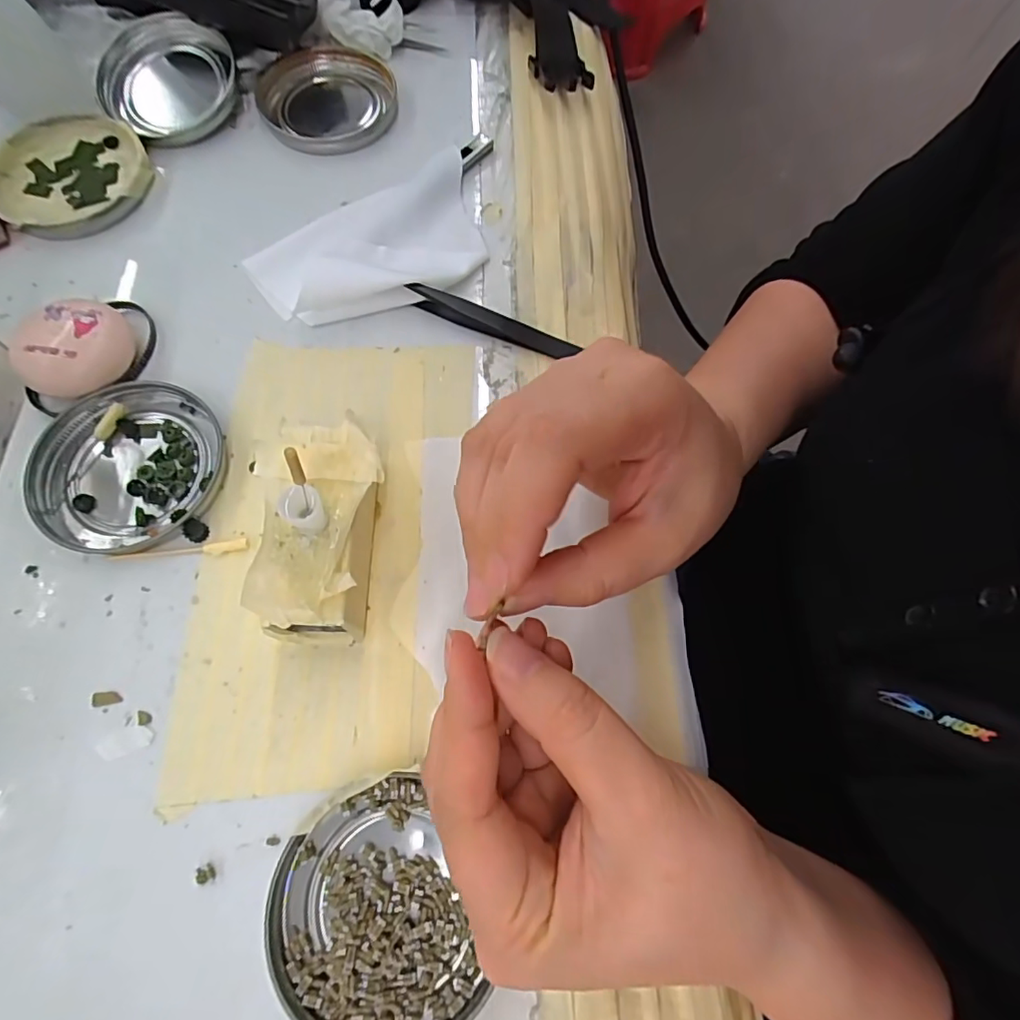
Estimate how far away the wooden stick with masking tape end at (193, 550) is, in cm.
23.0
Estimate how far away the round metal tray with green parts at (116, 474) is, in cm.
24.0
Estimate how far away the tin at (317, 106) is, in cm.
32.0
